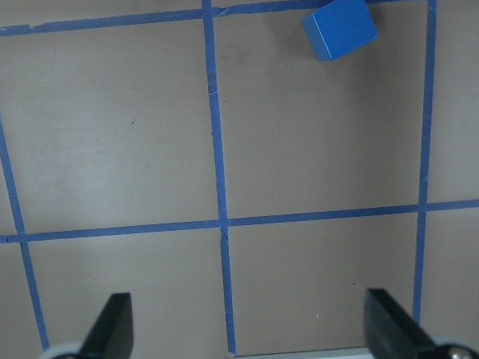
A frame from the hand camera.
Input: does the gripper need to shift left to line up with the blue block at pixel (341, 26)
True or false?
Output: false
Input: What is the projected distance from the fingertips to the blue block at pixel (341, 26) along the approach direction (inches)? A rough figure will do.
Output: 9 inches
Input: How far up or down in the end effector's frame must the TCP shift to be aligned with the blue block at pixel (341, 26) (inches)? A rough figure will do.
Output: up by 6 inches
